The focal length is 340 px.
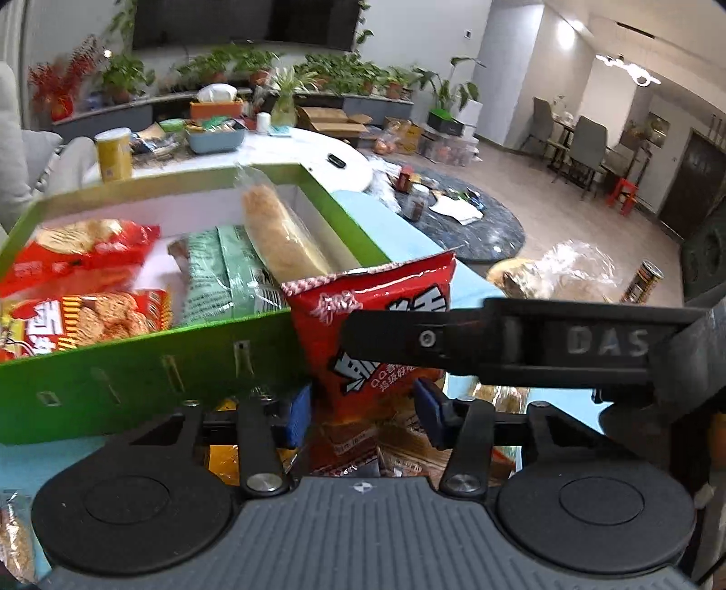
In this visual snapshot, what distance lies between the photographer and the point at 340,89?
209.5 cm

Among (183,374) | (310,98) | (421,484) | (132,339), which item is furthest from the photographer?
(310,98)

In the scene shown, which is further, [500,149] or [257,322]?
[500,149]

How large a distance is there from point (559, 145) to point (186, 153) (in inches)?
165.98

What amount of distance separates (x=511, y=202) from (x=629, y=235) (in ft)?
5.956

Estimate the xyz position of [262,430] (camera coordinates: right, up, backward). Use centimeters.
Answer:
(-2.6, -3.3, -8.2)

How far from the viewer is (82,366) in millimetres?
108

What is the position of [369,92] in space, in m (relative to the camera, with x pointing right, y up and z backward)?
(0.046, 1.592, -2.208)

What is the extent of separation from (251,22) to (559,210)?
2.843 metres

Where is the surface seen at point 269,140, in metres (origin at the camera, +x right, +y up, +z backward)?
(-0.273, 0.478, -0.888)

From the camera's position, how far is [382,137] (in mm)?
2295

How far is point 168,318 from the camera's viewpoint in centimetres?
18.9

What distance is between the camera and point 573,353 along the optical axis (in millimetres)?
68

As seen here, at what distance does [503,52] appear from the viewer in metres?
2.908

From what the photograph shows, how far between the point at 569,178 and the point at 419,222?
407.4cm

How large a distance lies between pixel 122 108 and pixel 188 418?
2223mm

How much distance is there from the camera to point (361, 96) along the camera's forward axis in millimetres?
2187

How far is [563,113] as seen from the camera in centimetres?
350.2

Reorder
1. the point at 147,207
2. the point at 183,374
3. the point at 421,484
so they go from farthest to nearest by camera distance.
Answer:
the point at 147,207, the point at 183,374, the point at 421,484

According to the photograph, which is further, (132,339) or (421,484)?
(132,339)

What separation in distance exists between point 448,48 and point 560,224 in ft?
6.246

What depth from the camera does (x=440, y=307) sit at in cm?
16.1

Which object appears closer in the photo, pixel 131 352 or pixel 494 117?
pixel 131 352
